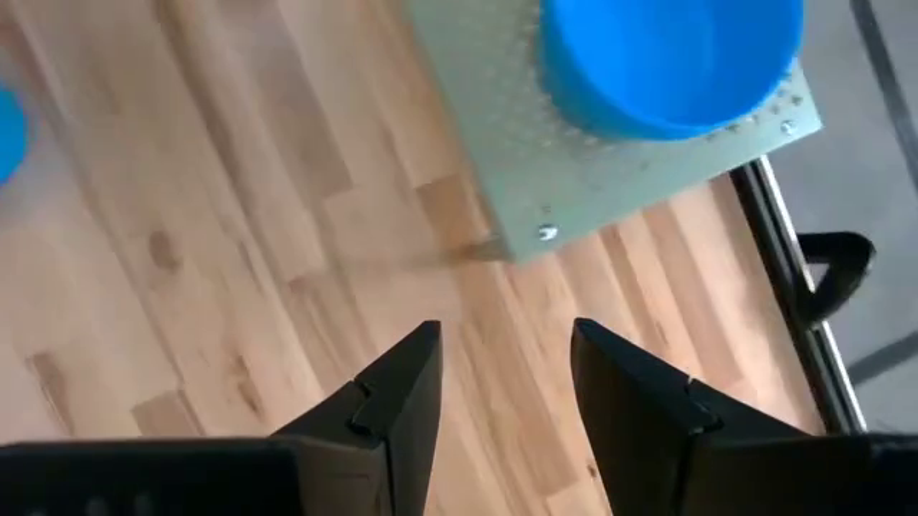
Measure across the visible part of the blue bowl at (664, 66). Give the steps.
True size ≈ 12.0 cm
Edge pixels: (542, 70), (788, 70)
Apparent size = 788 - 542 = 246 px
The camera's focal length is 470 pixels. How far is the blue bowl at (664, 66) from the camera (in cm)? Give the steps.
Depth = focal length * true size / apparent size = 470 * 12.0 / 246 = 22.9 cm
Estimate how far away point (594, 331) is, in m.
0.10
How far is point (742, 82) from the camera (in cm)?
24.4
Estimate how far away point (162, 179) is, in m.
0.35
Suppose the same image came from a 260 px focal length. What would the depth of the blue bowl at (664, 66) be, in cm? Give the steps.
Depth = focal length * true size / apparent size = 260 * 12.0 / 246 = 12.7 cm
